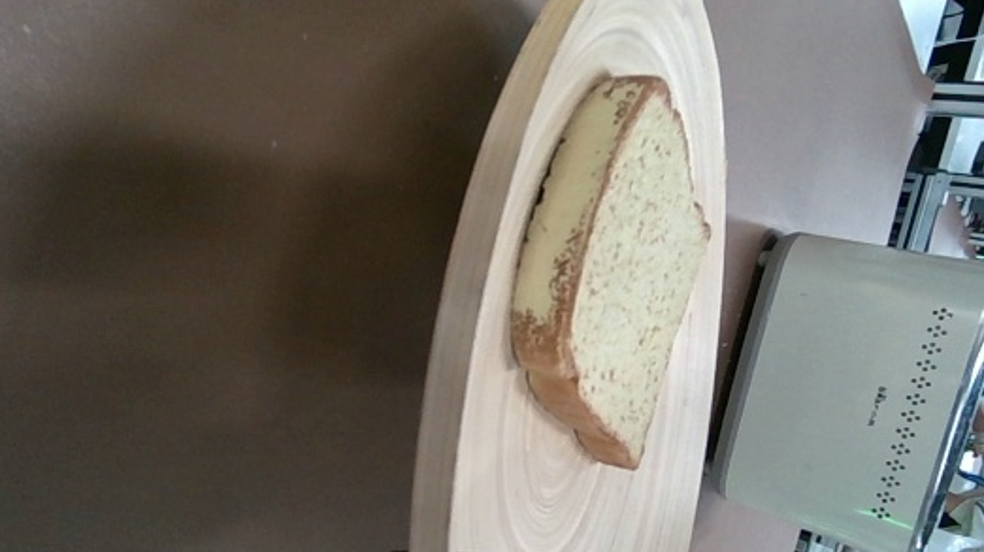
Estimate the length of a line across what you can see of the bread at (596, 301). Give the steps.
Actual size ≈ 9.8 cm
Opposite edges: (560, 421), (665, 82)
Size in the image = √((665 − 560)² + (421 − 82)²) = 355 px
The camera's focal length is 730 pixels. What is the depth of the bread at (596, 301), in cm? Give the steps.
Distance from the camera = focal length × actual size / size in the image = 730 × 9.8 / 355 = 20.2 cm
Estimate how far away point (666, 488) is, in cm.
33.1
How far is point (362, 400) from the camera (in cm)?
26.5
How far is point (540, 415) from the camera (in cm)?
21.1
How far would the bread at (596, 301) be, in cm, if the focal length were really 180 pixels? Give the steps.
Distance from the camera = focal length × actual size / size in the image = 180 × 9.8 / 355 = 5.0 cm
